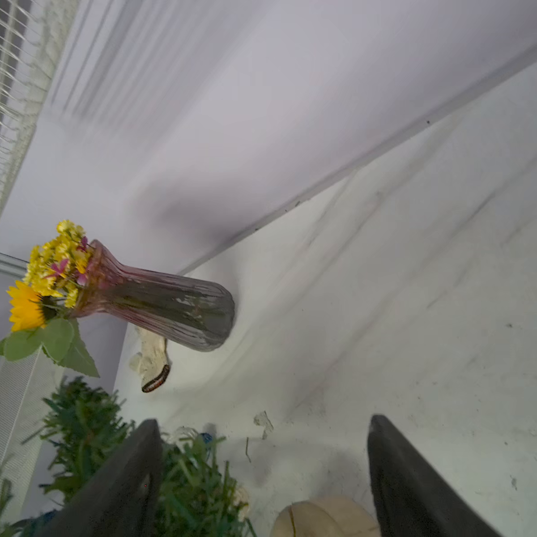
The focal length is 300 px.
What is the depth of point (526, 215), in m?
0.242
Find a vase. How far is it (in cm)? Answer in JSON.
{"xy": [184, 308], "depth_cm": 42.6}
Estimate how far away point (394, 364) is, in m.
0.278
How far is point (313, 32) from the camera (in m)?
0.295
